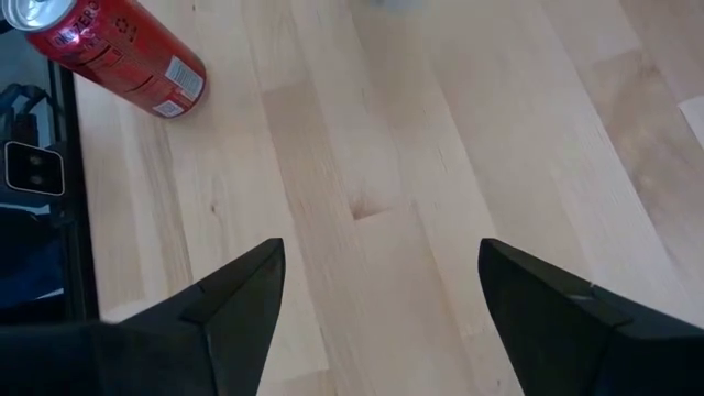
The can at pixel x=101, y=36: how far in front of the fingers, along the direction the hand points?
About 143 mm.

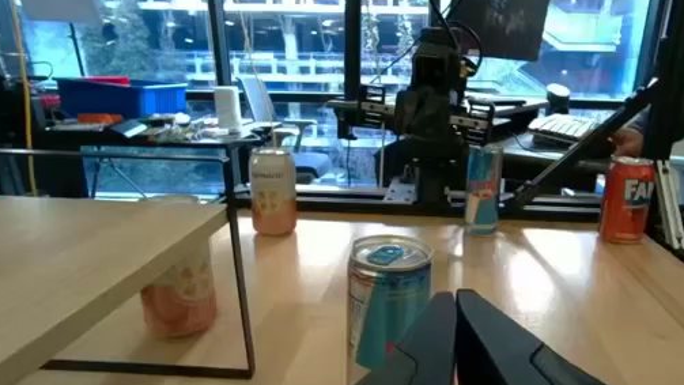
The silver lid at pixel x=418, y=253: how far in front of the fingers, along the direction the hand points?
About 149 mm.

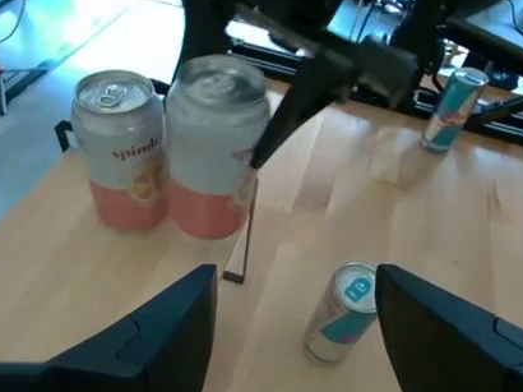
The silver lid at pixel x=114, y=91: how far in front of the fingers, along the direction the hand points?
About 199 mm.

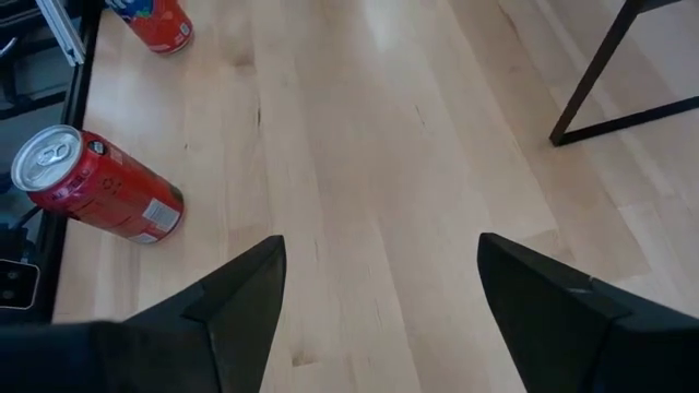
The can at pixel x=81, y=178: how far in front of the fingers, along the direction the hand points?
About 142 mm.

